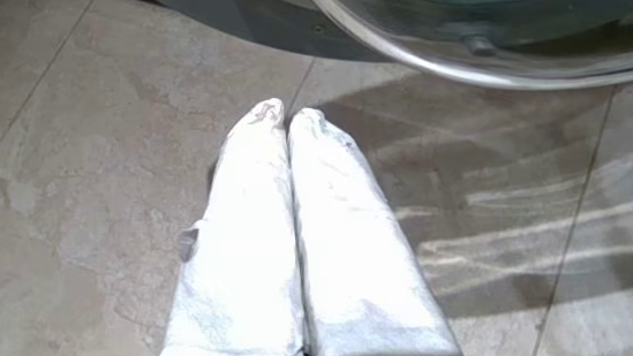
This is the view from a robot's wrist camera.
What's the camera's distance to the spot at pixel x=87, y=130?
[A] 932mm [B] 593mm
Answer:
[A]
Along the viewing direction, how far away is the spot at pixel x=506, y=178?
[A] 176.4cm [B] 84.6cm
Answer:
[B]
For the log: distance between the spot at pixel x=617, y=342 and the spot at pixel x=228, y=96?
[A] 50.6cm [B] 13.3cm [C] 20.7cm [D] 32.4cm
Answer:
[A]
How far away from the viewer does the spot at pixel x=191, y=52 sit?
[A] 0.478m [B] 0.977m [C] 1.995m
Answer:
[B]
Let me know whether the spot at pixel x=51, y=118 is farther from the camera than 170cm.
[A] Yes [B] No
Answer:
[B]
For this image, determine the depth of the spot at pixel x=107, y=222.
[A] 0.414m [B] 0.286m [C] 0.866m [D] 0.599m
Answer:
[C]
